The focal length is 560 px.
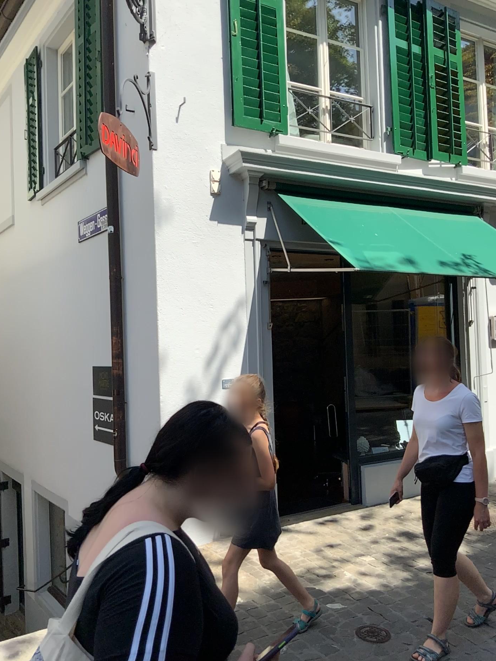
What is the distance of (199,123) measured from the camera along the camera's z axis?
456 centimetres

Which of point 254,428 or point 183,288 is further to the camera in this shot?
point 183,288

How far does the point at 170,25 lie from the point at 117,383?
9.65ft

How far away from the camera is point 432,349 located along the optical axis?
2983 mm

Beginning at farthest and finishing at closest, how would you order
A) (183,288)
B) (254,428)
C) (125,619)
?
(183,288) → (254,428) → (125,619)

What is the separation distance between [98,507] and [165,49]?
423cm

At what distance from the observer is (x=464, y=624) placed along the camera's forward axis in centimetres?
322

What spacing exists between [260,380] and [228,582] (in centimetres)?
119

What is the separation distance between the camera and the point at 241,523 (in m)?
2.96

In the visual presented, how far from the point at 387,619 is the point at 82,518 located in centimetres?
261

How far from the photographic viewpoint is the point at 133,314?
457 cm

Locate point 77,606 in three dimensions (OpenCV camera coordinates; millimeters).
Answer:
(-308, 498, 1026)

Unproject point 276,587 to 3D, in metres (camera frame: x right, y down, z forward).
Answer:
(0.18, 1.61, 3.55)

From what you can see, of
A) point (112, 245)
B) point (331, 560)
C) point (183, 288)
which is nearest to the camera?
point (331, 560)

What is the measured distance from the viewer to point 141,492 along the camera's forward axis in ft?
3.96

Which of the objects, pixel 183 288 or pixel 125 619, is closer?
pixel 125 619

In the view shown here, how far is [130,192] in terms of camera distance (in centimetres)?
457

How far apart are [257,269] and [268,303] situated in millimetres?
318

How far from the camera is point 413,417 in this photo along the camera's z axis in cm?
314

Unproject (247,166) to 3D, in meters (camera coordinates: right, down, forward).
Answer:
(-0.01, -1.38, 4.74)

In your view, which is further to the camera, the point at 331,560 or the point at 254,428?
the point at 331,560

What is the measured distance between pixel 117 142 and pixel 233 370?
2.04 meters

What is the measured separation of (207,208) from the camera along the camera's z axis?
4582 mm
